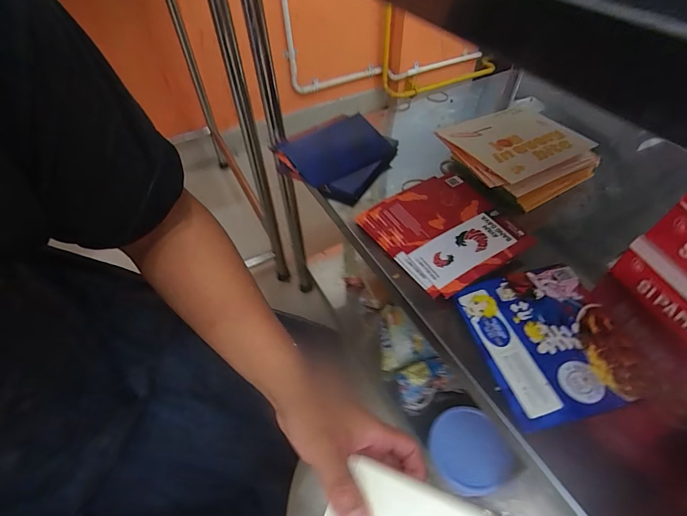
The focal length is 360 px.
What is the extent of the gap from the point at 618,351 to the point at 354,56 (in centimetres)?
163.4

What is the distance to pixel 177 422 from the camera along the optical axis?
0.49m

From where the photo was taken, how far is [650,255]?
16.54 inches

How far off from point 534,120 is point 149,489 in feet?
2.51

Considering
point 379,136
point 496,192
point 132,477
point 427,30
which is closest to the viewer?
point 132,477

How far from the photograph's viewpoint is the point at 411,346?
749 millimetres

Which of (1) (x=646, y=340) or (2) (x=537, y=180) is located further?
(2) (x=537, y=180)

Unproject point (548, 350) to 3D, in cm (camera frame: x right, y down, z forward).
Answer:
(22.8, 10.2, 40.1)

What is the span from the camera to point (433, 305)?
1.526 feet

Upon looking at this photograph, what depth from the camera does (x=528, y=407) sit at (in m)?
0.37

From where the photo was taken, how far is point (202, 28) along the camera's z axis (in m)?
1.21

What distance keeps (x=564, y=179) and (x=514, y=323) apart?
0.933ft

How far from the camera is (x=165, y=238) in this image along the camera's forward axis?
350 mm

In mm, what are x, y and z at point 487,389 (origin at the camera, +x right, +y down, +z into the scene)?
(158, 144, 396)

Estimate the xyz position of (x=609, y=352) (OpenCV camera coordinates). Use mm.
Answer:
(289, 103, 393)

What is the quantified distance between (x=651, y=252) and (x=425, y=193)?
28.2cm

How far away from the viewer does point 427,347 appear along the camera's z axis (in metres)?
0.74

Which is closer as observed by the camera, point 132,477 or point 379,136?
point 132,477

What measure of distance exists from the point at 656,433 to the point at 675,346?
0.21 metres

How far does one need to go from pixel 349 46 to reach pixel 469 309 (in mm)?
1532

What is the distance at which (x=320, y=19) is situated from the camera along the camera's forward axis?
4.972 feet

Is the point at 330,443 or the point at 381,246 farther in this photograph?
the point at 381,246

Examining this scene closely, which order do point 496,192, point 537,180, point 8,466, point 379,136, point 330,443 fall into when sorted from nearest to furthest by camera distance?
point 330,443 → point 8,466 → point 537,180 → point 496,192 → point 379,136
